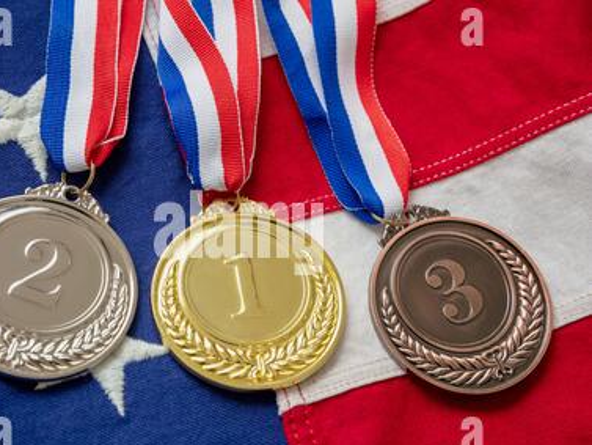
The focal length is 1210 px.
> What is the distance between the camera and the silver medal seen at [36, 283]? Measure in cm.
About 38.3cm.
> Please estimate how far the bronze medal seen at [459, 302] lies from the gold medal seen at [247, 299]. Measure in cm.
About 7.1cm.
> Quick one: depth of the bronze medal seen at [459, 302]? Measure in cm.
About 40.5cm.
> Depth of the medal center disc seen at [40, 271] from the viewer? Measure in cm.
About 38.5cm.
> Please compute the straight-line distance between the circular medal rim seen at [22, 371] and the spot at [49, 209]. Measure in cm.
About 5.6cm.
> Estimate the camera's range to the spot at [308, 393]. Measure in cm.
About 39.4cm.
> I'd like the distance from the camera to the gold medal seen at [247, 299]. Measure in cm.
About 39.8cm.
